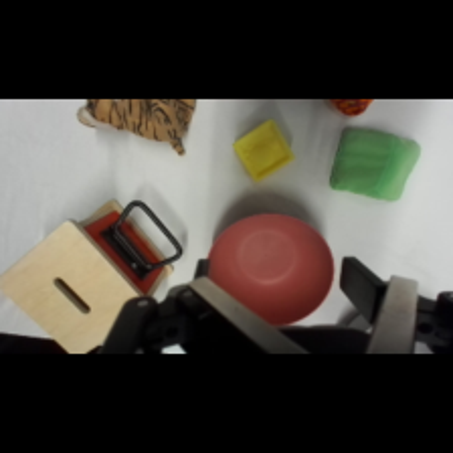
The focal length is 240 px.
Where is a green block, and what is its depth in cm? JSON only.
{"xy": [375, 164], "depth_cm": 29.9}
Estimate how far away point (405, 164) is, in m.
0.29
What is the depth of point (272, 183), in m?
0.35
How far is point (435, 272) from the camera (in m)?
0.38
